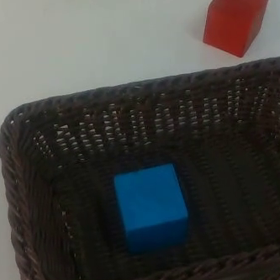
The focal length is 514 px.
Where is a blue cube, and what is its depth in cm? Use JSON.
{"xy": [150, 208], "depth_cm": 39.5}
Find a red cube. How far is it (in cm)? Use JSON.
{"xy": [234, 22], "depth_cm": 53.6}
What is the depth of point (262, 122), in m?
0.504
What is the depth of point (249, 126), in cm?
50.4
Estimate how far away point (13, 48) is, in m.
0.560
